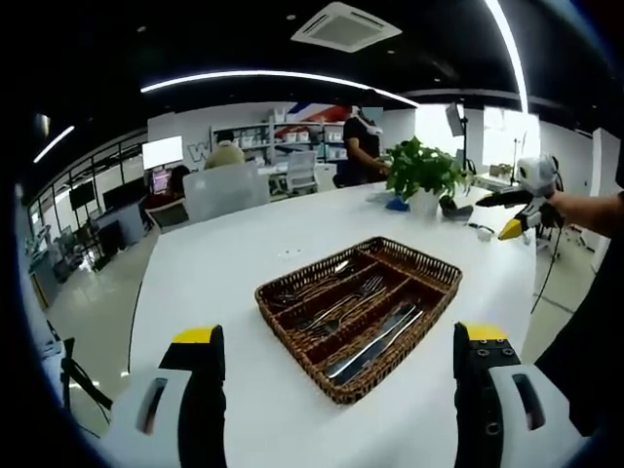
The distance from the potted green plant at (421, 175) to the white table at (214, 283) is 76.6 cm.
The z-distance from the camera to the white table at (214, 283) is 45.1 cm.
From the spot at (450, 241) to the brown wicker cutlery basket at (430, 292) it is 34.8 cm.
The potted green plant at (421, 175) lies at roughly 70.3 cm from the camera.
